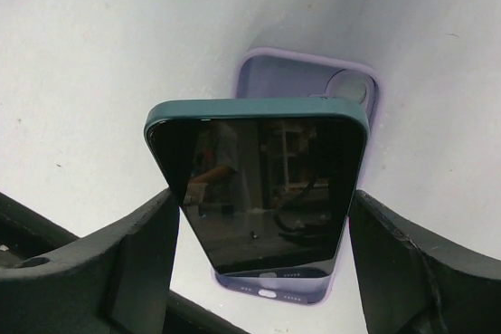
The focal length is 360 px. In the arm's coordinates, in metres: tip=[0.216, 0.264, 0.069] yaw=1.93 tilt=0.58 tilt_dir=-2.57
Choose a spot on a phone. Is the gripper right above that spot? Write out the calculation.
Phone: at (259, 177)
Spot straight below the gripper: (265, 197)
Offset right in the picture: about 0.002 m
Offset up in the picture: about 0.015 m
Picture right, in the arm's axes = (cos(yaw), sin(yaw)) = (cos(1.93), sin(1.93)) = (-0.352, 0.936)
Picture up, in the arm's axes = (-sin(yaw), cos(yaw)) = (-0.936, -0.352)
Move = offset right * picture right + offset up * picture up = 0.002 * (-0.352, 0.936) + 0.015 * (-0.936, -0.352) = (-0.015, -0.003) m
Target = tip + move = (0.216, 0.264) + (-0.015, -0.003) = (0.201, 0.261) m
Length of the move = sqrt((-0.015)^2 + (-0.003)^2) = 0.015 m
Lined up (within 0.02 m)? 0.015 < 0.02, so yes
